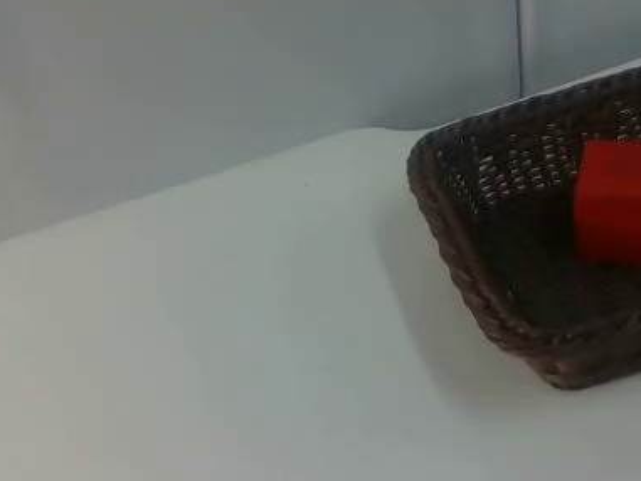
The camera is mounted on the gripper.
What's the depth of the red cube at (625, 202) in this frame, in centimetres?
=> 54.9 centimetres
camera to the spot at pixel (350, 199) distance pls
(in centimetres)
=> 69.6 centimetres
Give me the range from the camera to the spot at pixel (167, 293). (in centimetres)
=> 66.2 centimetres
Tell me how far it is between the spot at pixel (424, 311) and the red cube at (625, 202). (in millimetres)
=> 134 millimetres
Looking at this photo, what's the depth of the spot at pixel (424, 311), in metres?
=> 0.609 metres
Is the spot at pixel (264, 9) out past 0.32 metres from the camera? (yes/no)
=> Yes
